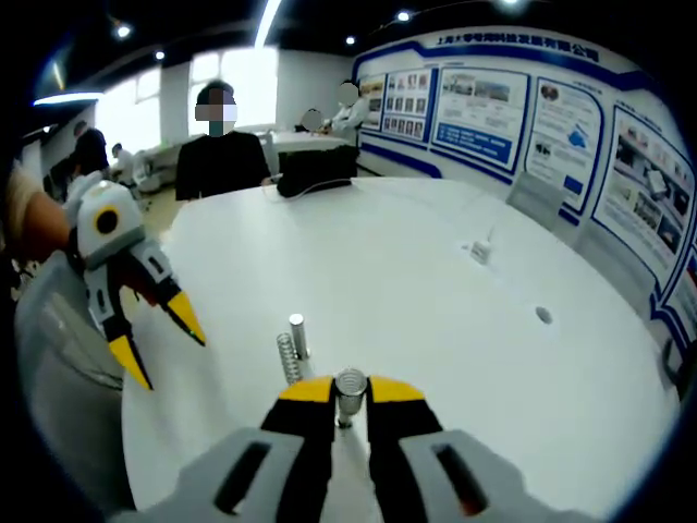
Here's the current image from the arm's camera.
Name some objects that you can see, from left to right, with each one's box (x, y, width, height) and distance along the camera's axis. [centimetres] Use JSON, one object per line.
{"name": "gray chair", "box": [257, 131, 23, 49], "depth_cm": 120.7}
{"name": "metal spring", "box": [277, 332, 26, 54], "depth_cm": 19.6}
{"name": "black bag", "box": [277, 146, 81, 51], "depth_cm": 54.3}
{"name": "wall poster", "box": [359, 74, 27, 56], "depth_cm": 309.2}
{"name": "wall poster", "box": [382, 69, 49, 73], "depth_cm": 246.8}
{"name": "wall poster", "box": [432, 68, 96, 104], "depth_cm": 165.7}

